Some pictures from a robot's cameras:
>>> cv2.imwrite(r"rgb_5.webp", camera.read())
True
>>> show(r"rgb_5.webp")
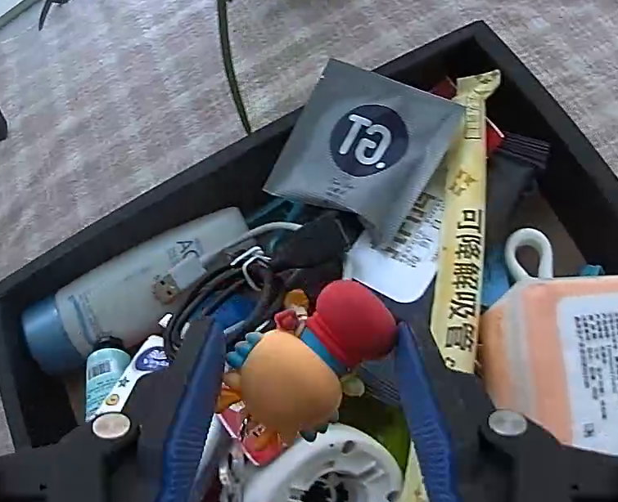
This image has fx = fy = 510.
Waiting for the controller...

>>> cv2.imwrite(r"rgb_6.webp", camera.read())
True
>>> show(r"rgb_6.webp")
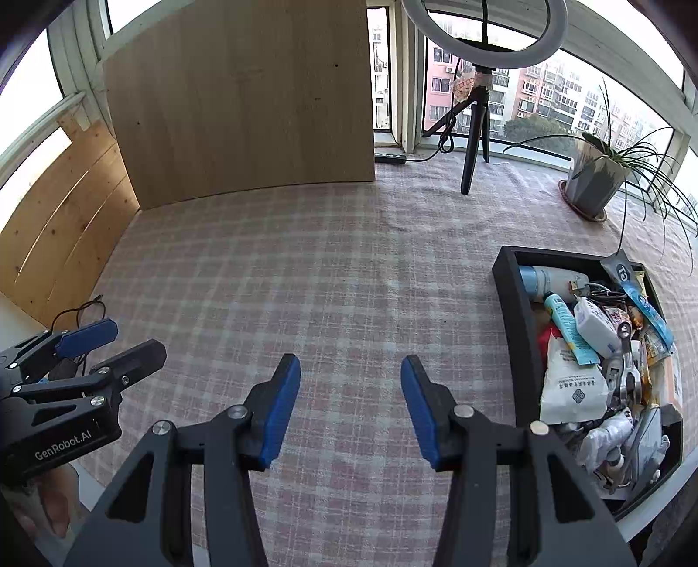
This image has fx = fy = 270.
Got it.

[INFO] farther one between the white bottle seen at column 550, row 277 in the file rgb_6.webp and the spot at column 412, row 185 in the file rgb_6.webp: The spot at column 412, row 185 in the file rgb_6.webp
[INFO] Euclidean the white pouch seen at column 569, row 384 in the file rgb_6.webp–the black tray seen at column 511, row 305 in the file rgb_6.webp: 110 millimetres
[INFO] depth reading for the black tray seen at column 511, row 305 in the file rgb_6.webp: 253 millimetres
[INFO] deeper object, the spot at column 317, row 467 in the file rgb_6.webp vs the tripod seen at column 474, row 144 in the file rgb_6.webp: The tripod seen at column 474, row 144 in the file rgb_6.webp
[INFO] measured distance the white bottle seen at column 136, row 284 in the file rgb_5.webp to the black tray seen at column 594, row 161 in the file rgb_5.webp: 226 millimetres
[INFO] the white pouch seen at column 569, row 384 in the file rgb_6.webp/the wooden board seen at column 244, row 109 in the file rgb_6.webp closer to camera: The white pouch
